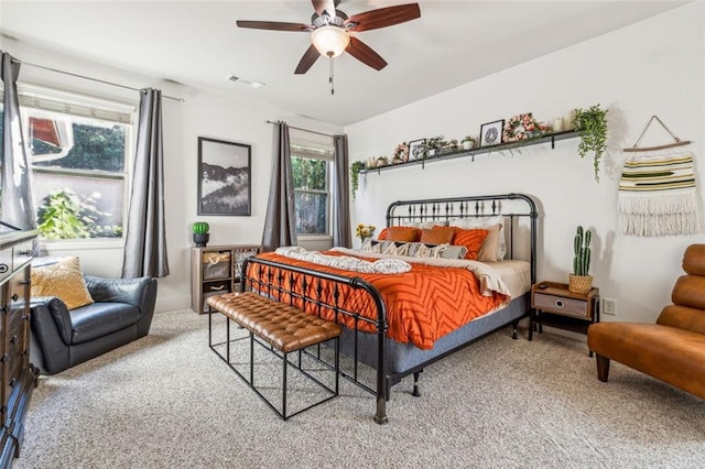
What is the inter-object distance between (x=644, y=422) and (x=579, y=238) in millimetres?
1491

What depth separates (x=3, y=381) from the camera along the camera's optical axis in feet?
4.51

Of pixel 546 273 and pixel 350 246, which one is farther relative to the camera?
pixel 350 246

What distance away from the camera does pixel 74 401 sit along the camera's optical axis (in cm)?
193

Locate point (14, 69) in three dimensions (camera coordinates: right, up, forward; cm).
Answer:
(-307, 150, 289)

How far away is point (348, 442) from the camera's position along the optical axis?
1.61m

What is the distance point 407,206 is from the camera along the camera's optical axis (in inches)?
184

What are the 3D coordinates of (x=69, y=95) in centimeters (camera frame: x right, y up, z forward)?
(-287, 141, 323)

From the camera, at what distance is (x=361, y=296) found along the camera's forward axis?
195cm

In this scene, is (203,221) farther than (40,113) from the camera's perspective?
Yes

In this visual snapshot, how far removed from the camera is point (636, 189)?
2.68 m

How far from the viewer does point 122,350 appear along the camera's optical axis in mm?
2682

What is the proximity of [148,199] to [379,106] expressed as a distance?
10.7ft

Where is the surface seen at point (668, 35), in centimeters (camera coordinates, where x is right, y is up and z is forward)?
(255, 161, 257)

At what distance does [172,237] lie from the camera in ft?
12.9

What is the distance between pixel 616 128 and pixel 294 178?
13.3 feet

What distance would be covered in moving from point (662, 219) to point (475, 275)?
5.38 feet

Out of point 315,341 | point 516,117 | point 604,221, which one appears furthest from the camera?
point 516,117

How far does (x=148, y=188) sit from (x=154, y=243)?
62cm

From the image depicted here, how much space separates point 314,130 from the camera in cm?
523

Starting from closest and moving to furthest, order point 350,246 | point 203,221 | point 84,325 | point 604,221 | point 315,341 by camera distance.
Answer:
point 315,341 < point 84,325 < point 604,221 < point 203,221 < point 350,246

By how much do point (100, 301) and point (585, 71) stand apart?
4.96 m

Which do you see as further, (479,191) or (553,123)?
(479,191)
